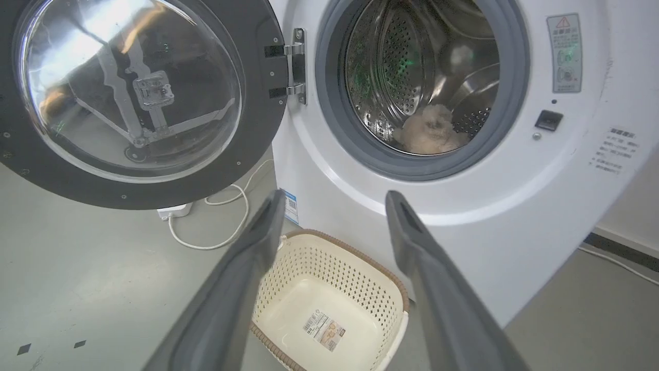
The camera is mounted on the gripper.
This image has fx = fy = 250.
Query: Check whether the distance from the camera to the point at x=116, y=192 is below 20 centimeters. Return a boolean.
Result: false
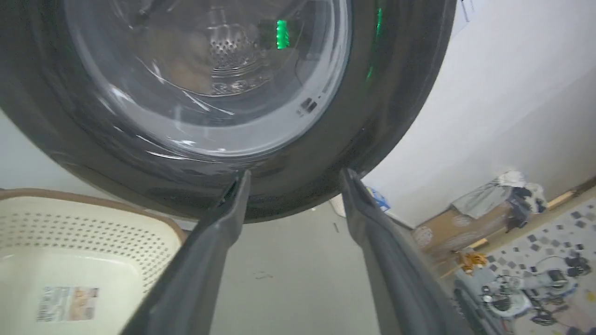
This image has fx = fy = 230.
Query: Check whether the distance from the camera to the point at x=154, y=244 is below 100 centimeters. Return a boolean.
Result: true
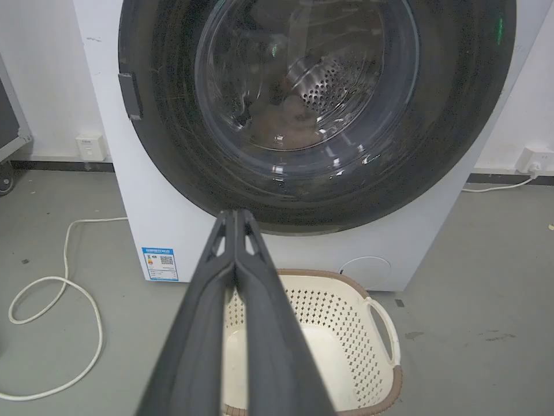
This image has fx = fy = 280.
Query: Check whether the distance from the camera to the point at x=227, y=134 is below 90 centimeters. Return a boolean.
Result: true
